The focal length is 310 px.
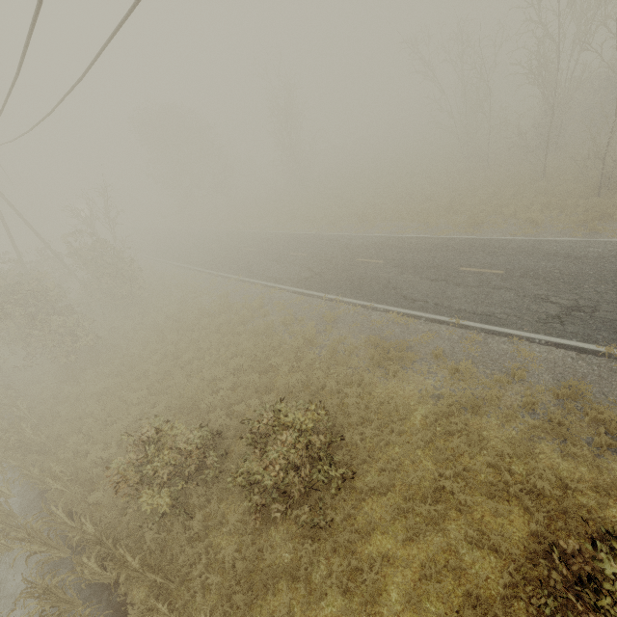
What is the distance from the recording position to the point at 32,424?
14.0m

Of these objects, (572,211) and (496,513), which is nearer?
(496,513)

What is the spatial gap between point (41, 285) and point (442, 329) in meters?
20.8

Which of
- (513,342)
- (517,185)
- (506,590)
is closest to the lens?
(506,590)

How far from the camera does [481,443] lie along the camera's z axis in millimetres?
7965

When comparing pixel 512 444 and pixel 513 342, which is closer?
pixel 512 444

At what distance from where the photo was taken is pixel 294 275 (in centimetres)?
1909

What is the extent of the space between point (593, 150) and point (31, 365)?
3271cm

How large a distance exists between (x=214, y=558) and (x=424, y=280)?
42.1 ft

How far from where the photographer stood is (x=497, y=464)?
24.6ft

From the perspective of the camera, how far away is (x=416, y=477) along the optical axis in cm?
754

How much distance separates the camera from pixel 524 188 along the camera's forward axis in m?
20.0

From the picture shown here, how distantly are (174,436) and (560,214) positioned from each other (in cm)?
2093

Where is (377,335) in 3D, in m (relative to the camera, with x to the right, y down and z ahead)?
(2.72, 1.08, 12.16)

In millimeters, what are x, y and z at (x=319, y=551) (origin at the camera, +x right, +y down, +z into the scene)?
(260, 5708, 7234)

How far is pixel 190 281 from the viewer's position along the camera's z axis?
942 inches

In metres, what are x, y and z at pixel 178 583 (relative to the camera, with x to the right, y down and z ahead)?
(-3.10, 6.57, 7.37)

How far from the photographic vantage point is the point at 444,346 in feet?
36.6

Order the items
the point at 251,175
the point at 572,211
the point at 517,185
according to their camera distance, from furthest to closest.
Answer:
the point at 251,175 → the point at 517,185 → the point at 572,211

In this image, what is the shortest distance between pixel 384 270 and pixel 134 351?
46.9 ft

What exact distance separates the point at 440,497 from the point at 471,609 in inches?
78.9

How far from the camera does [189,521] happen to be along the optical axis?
845 cm

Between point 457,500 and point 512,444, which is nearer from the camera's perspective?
point 457,500
